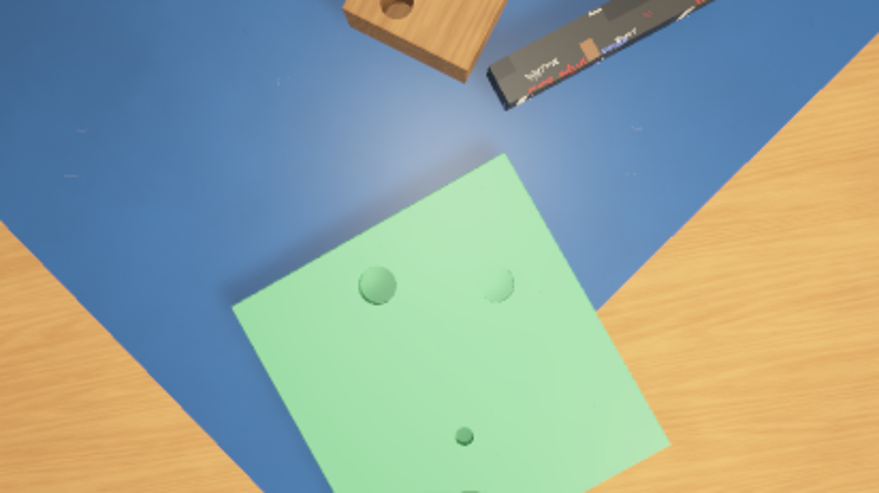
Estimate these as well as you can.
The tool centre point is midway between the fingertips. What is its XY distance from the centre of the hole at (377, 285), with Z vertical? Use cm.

5.0 centimetres

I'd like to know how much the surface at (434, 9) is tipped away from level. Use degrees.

0 deg

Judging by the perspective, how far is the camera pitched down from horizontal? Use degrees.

90 deg

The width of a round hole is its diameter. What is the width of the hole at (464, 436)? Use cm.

0.9 centimetres

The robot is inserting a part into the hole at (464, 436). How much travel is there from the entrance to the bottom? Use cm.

0.6 centimetres

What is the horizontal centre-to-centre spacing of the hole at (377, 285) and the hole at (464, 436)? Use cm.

8.0 centimetres

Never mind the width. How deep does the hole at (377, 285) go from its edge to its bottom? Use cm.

1.0 centimetres

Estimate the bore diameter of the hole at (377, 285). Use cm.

1.8 centimetres

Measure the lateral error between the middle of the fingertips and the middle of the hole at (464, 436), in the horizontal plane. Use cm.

3.3 centimetres

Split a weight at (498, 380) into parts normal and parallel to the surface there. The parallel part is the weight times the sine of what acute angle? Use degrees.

0 deg

